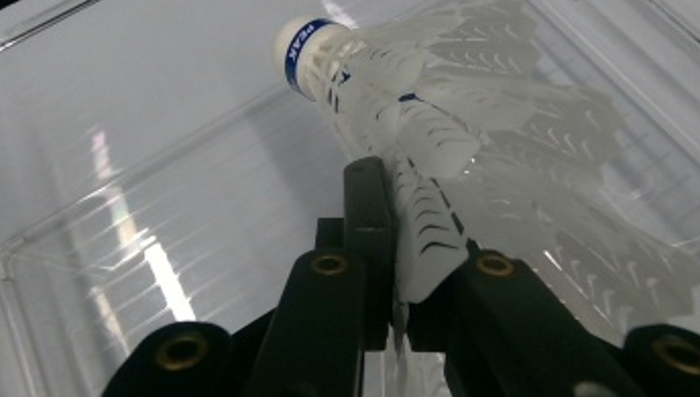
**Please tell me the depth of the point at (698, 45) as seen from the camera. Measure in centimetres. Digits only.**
18.0

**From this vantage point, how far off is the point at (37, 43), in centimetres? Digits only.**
21.7

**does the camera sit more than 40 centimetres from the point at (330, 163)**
no

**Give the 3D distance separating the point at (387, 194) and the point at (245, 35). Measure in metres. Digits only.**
0.146

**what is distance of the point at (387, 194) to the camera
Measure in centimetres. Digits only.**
9.4

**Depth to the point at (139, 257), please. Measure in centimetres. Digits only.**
17.5

